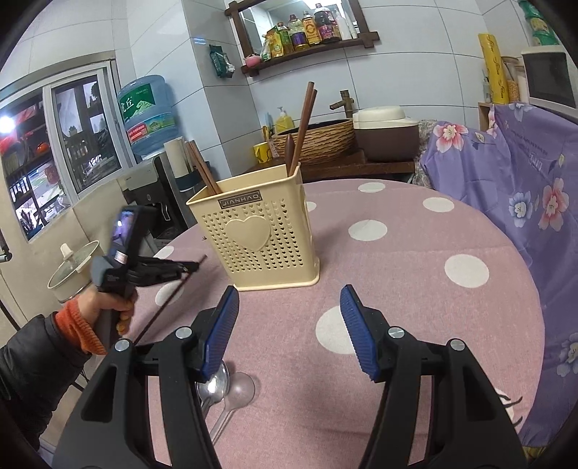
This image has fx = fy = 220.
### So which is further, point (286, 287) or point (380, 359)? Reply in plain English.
Point (286, 287) is the more distant one.

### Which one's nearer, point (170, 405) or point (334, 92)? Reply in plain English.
I'd say point (170, 405).

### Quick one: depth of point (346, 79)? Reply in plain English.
Roughly 0.919 m.

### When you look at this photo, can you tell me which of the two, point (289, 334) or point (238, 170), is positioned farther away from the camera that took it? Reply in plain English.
point (238, 170)

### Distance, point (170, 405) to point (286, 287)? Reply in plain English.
My estimate is 0.269 m.

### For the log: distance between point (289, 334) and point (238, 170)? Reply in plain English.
That's roughly 0.963 m.

